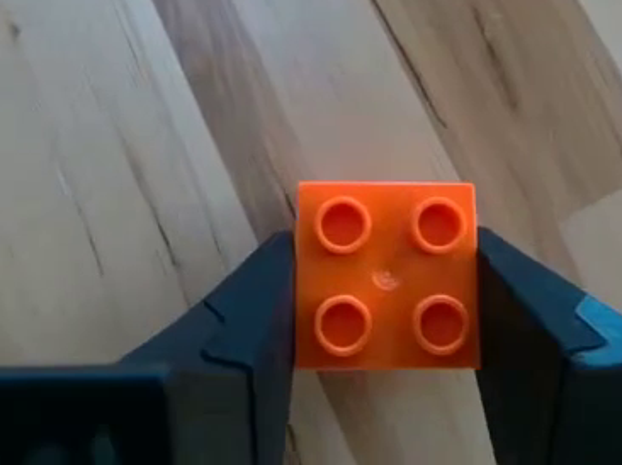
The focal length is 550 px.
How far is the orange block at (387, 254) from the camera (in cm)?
9.0
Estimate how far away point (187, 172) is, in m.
0.117
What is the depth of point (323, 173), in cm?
11.7
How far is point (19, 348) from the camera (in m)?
0.110
